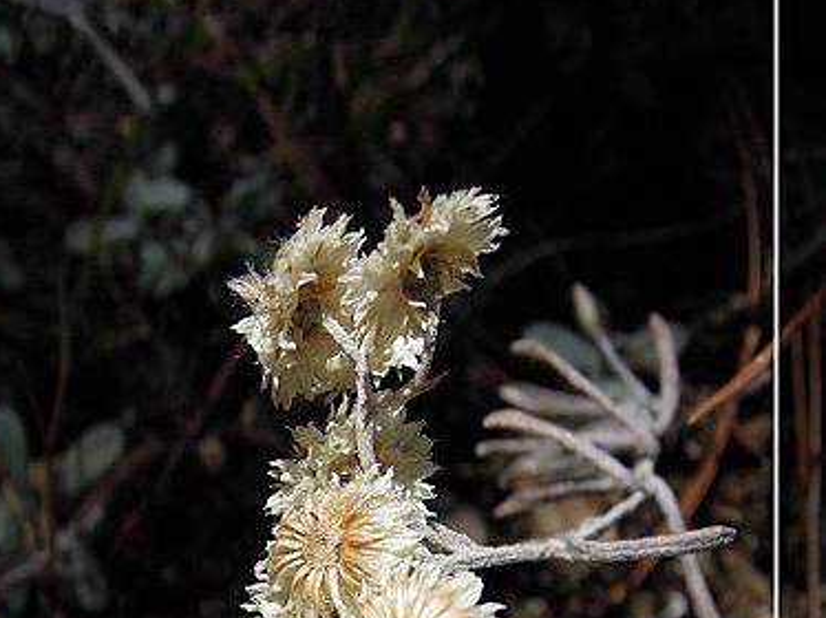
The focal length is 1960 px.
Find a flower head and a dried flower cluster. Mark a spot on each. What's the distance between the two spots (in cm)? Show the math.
Flower head: pixel (301, 310), depth: about 10.9 cm
Dried flower cluster: pixel (361, 521), depth: about 10.7 cm
Difference across the image: about 1.2 cm
Depth difference = 10.9 - 10.7 = 0.2 cm
Distance = sqrt(difference across the image^2 + depth difference^2) = sqrt(1.2^2 + 0.2^2) = 1.2 cm
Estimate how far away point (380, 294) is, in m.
0.108
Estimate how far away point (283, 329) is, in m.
0.109
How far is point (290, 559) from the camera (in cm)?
10.9
